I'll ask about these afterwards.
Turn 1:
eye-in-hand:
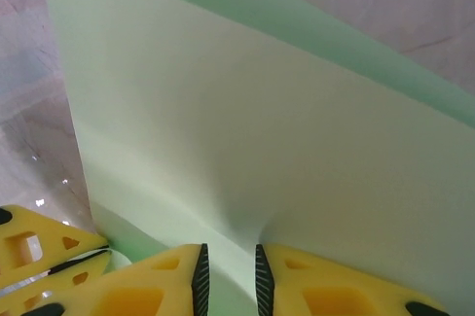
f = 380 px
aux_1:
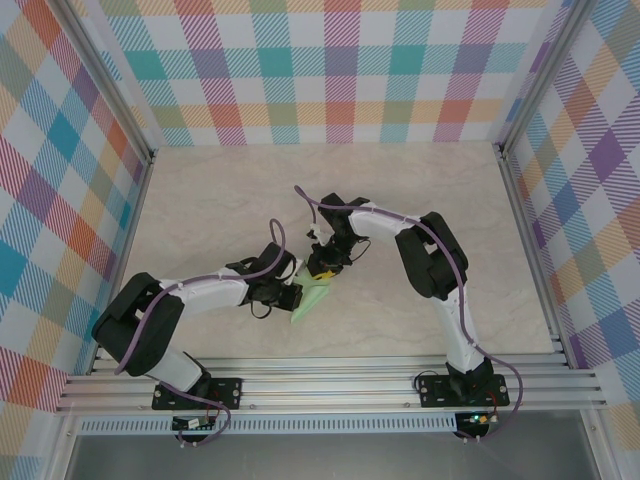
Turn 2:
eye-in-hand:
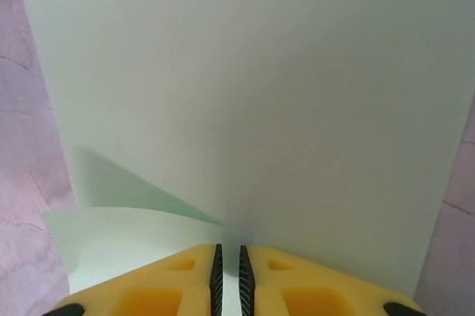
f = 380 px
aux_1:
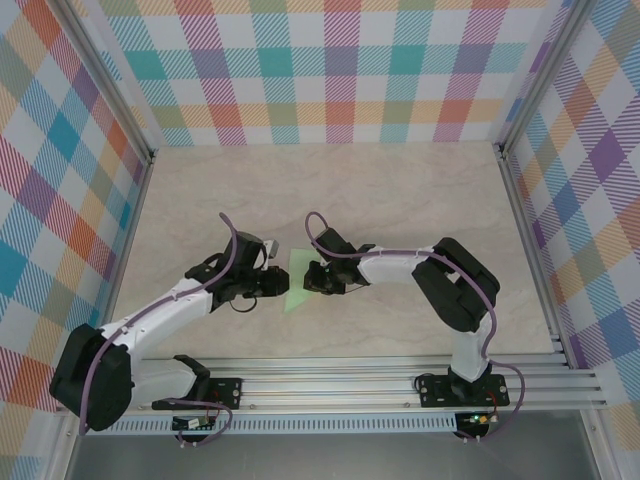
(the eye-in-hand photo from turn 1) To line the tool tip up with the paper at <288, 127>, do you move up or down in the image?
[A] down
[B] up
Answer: B
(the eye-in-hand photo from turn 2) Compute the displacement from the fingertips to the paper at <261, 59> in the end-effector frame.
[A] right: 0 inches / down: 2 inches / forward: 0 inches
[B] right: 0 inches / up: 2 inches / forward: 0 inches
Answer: B
